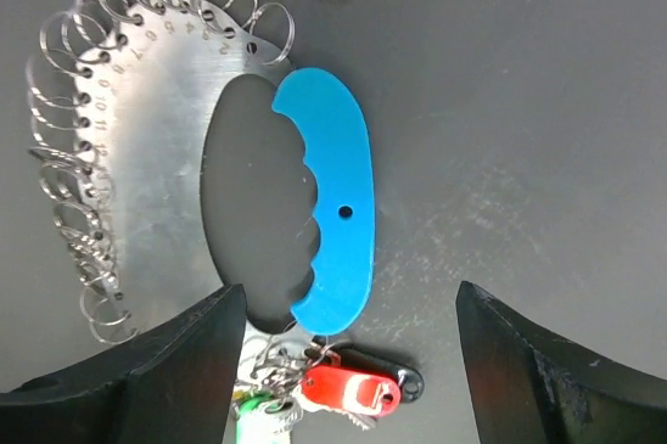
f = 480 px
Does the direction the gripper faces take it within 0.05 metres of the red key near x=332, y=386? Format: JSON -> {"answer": false}
